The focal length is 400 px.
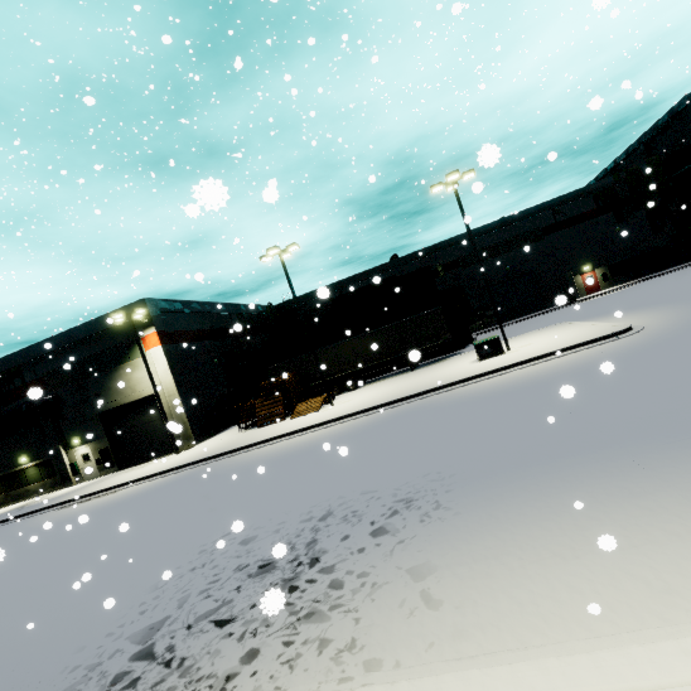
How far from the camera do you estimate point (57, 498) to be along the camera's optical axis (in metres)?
26.1

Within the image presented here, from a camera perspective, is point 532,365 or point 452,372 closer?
point 532,365

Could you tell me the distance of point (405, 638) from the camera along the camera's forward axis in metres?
4.41

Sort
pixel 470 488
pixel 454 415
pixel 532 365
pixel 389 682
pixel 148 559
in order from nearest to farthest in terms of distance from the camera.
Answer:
1. pixel 389 682
2. pixel 470 488
3. pixel 148 559
4. pixel 454 415
5. pixel 532 365

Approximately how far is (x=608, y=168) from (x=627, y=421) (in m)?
64.4

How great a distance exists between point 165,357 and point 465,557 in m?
27.4

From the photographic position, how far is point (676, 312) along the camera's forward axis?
17586 mm

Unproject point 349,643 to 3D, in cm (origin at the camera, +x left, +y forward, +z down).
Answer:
(-6, 466, 349)

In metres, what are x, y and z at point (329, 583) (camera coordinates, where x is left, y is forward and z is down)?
(0.22, 6.07, 3.61)

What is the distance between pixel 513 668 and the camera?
127 inches

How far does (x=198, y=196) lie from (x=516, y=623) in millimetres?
4831

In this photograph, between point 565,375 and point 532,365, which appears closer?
point 565,375

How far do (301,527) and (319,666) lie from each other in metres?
4.09

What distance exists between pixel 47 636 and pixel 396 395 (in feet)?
49.3

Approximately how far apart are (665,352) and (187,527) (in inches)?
592

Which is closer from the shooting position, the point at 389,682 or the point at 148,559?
the point at 389,682

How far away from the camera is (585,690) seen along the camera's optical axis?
286 centimetres

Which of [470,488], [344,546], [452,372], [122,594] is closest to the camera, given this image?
[344,546]

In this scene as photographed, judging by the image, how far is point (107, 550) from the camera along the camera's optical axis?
11947 mm

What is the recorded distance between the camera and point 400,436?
1298 centimetres

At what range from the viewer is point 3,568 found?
14269mm

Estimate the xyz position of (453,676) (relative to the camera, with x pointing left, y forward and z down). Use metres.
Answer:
(-0.93, 3.37, 2.85)

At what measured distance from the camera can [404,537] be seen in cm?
660
